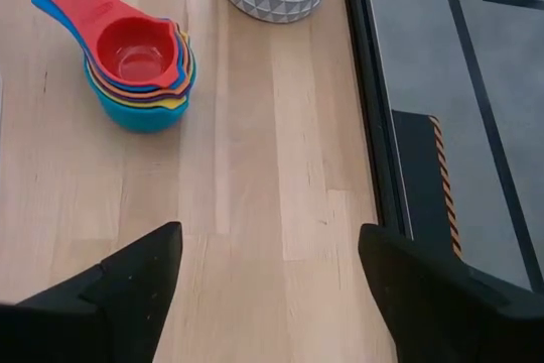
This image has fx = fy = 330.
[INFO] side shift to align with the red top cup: left by 9.6cm
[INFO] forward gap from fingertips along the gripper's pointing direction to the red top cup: 17.8cm
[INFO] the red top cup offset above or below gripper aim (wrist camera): up by 7.0cm
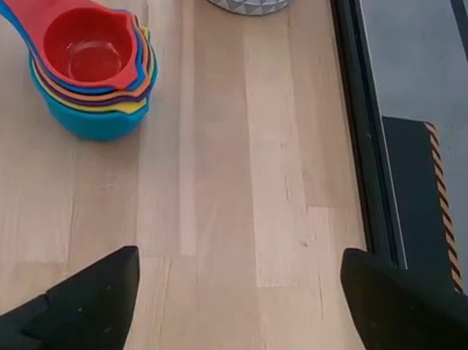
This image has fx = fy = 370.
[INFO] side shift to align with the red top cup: left by 9.5cm
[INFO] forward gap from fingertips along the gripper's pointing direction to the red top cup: 18.1cm
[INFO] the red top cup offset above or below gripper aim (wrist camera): up by 7.1cm
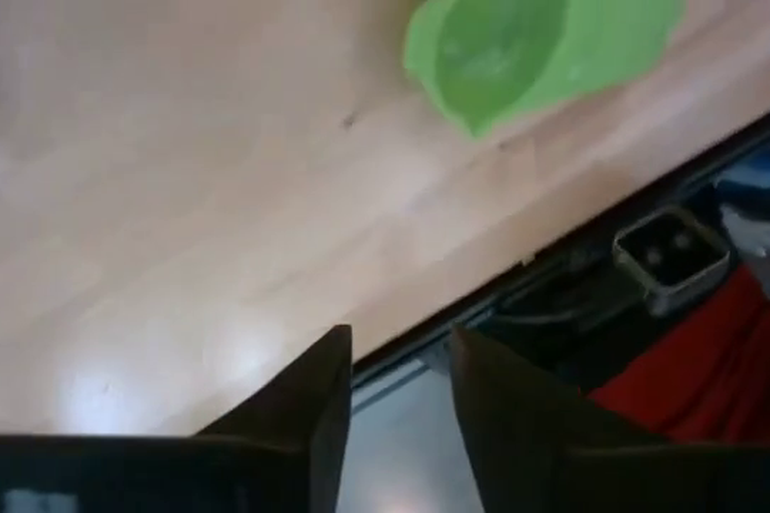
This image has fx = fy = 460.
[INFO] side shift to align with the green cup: right by 4.1cm
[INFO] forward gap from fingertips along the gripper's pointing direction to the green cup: 7.7cm
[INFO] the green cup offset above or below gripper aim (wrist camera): up by 6.8cm
